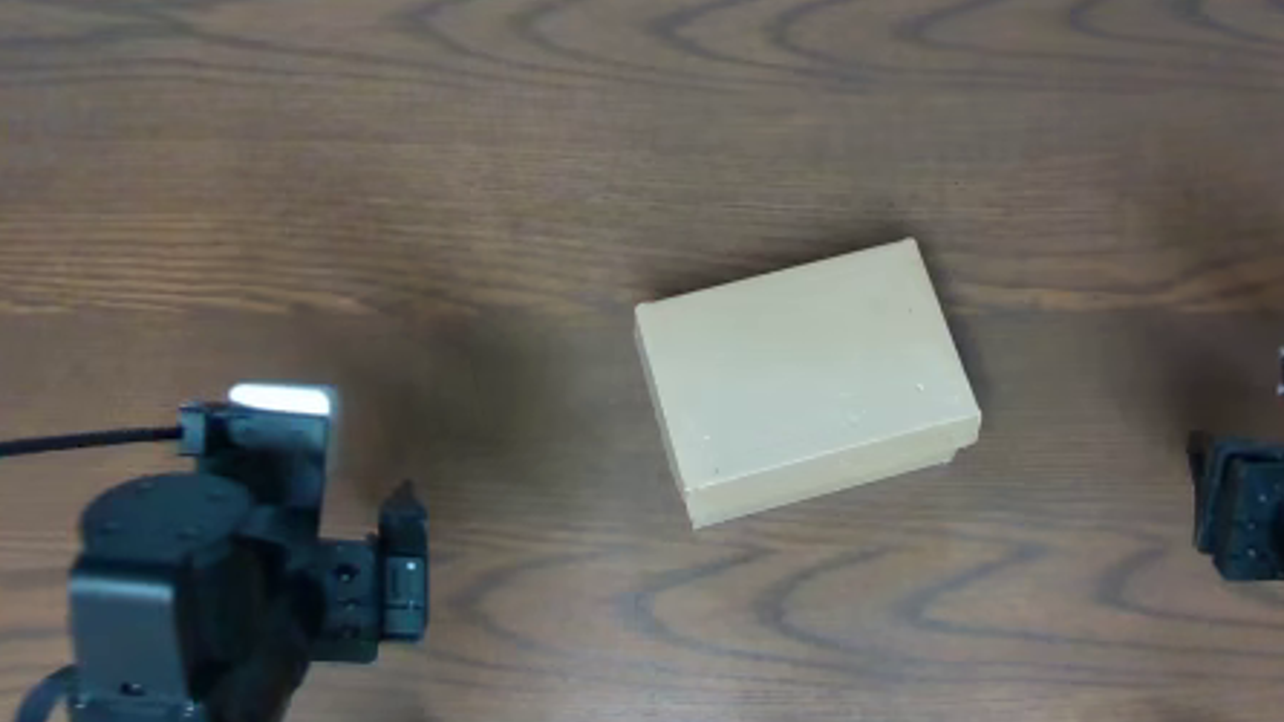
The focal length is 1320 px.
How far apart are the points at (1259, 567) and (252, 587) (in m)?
0.483
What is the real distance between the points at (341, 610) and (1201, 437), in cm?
46.3
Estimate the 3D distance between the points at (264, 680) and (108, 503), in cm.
9.4
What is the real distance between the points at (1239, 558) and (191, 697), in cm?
49.2
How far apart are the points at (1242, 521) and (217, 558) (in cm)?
47.8
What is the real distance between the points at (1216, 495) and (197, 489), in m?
0.485
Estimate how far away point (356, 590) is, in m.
0.585
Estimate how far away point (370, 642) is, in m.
0.598
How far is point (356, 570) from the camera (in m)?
0.580
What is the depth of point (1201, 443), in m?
0.732
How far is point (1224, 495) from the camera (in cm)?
67.9
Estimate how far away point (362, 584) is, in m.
0.584
